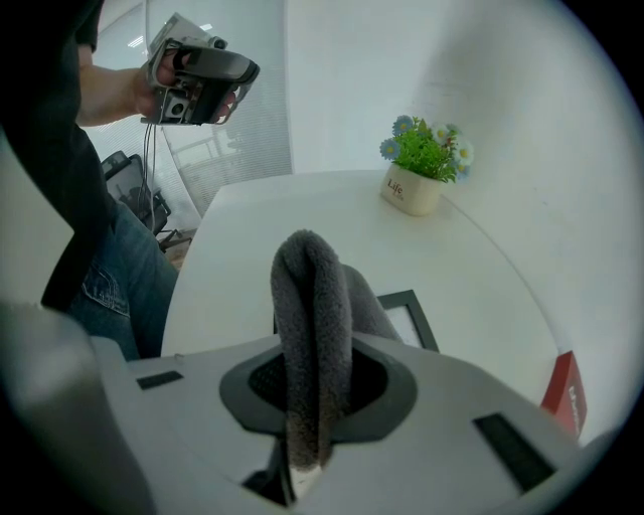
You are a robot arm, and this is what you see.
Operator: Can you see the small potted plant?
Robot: Yes.
